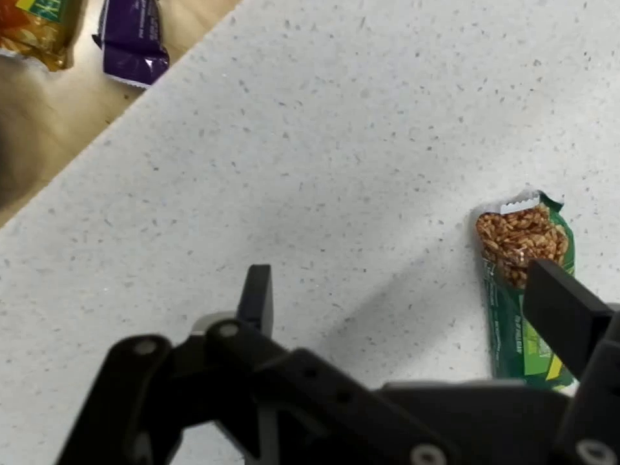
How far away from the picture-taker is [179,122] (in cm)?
19.6

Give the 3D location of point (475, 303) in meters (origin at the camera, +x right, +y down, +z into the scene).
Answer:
(0.091, 0.039, 0.259)

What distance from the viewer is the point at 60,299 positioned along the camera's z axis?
0.216m

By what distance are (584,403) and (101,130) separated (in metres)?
0.337

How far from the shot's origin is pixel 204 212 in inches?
8.36

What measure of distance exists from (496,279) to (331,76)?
12.9 cm

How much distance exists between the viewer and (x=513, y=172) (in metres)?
0.233

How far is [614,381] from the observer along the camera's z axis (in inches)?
3.35

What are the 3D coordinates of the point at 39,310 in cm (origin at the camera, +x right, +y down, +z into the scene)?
(-12.3, 3.5, 21.6)

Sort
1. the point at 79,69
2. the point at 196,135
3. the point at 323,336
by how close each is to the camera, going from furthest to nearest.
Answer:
the point at 79,69 > the point at 323,336 > the point at 196,135

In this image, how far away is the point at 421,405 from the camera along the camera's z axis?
8.9cm

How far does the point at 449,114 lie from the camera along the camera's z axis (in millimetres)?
215

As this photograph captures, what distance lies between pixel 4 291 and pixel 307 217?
0.139 meters

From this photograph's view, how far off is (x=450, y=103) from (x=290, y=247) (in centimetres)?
9.9

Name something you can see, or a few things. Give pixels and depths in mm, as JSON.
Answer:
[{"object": "green-wrapped granola bar", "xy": [503, 329], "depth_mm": 249}]

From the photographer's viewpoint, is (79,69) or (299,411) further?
(79,69)

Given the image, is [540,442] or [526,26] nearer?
[540,442]

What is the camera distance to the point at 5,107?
31.9 cm
